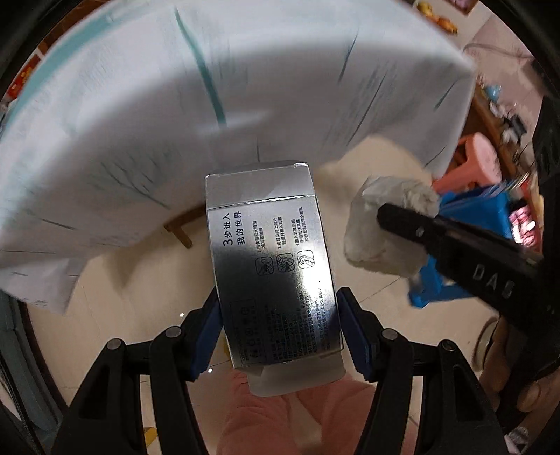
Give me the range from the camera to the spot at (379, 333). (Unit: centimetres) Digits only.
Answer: 7.3
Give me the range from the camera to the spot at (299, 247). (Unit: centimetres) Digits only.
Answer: 10.9
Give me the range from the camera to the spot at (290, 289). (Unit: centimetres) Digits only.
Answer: 10.4
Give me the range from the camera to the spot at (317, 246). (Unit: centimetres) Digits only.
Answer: 10.9
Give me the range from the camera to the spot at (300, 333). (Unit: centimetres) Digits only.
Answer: 10.0
